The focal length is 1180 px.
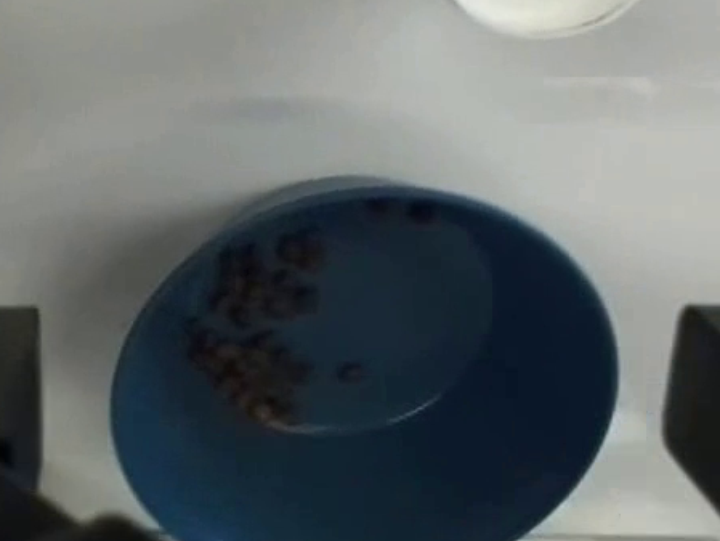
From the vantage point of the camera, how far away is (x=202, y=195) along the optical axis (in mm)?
444

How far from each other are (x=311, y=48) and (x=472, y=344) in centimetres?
15.1

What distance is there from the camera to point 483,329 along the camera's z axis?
0.500m

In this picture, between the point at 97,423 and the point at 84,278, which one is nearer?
the point at 84,278

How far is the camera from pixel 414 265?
0.479 meters

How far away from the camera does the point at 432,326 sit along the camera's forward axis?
49.8 centimetres

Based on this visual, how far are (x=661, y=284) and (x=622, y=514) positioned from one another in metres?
0.123

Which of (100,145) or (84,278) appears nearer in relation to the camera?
(100,145)

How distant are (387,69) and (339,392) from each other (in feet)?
0.491

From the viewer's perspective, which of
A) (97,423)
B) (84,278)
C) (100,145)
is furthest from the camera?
(97,423)

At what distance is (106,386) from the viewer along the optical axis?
48.6 centimetres

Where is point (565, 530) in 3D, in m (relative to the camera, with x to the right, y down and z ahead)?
(0.089, 0.116, 0.565)

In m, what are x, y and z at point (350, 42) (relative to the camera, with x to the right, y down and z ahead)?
(-0.004, -0.081, 0.419)

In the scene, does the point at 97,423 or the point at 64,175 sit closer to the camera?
the point at 64,175

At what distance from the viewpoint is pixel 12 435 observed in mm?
124

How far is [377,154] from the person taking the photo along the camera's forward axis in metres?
0.447

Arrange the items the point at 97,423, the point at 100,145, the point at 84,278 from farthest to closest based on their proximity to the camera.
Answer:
the point at 97,423 > the point at 84,278 > the point at 100,145

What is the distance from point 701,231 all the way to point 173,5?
224 mm

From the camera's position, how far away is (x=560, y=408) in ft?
1.543

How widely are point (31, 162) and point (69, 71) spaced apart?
41 mm

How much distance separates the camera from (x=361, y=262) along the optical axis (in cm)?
47.5

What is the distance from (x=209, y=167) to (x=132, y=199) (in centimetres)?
3.2

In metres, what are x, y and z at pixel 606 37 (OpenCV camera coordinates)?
(0.085, -0.082, 0.433)
